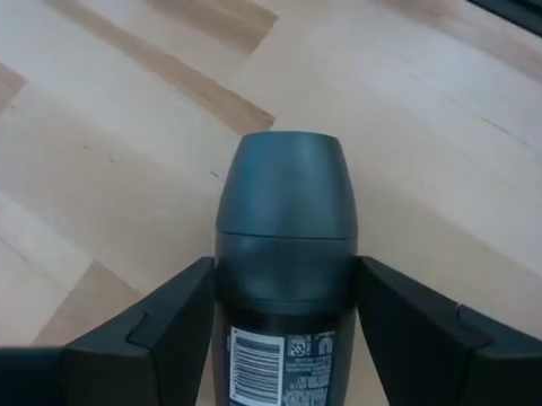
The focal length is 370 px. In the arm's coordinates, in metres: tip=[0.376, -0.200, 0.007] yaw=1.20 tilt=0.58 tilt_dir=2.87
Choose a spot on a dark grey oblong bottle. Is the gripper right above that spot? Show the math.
Dark grey oblong bottle: at (286, 243)
Going straight down, the gripper lands at: (291, 270)
Offset right in the image ~ -0.001 m
Offset up in the image ~ 0.006 m
Image right, in the arm's axes = (cos(yaw), sin(yaw)) = (cos(1.20), sin(1.20)) = (0.362, 0.932)
Image up, in the arm's axes = (-sin(yaw), cos(yaw)) = (-0.932, 0.362)
Move = offset right * image right + offset up * image up = -0.001 * (0.362, 0.932) + 0.006 * (-0.932, 0.362) = (-0.006, 0.001) m
Goal = tip + move = (0.376, -0.200) + (-0.006, 0.001) = (0.370, -0.199) m
Length of the move = sqrt((-0.006)**2 + 0.001**2) = 0.006 m
Lined up (within 0.02 m)? 0.006 < 0.02, so yes
